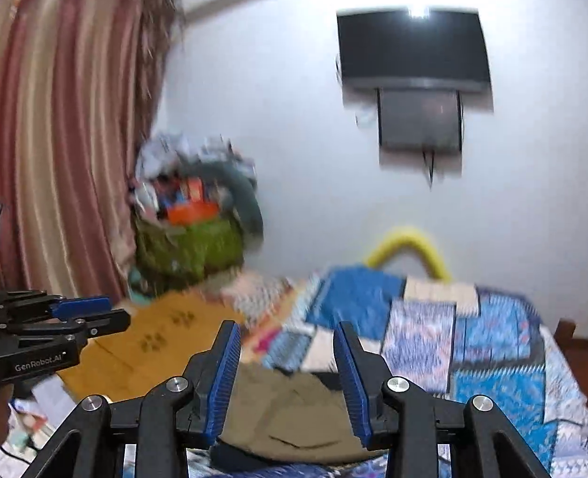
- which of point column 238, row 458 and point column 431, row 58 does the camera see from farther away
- point column 431, row 58
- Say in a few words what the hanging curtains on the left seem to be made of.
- Striped woven fabric
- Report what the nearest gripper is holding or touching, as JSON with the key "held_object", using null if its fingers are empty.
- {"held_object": null}
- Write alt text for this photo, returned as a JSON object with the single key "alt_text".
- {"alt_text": "A gripper with blue-lined fingers in front of a bed with a patchwork-patterned cover and folded cloth, with a wall-mounted screen and striped curtains behind."}
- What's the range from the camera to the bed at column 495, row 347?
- about 49.6 cm
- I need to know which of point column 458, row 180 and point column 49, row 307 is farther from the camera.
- point column 458, row 180
